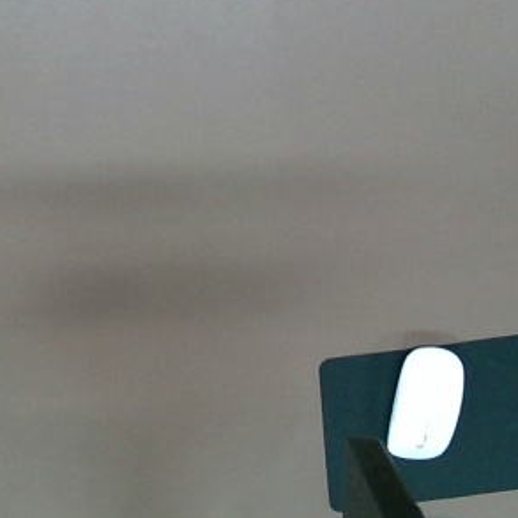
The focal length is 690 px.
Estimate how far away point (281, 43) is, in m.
0.548
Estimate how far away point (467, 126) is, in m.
0.567
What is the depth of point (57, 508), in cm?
64.8
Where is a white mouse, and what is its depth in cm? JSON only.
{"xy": [430, 388], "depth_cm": 60.9}
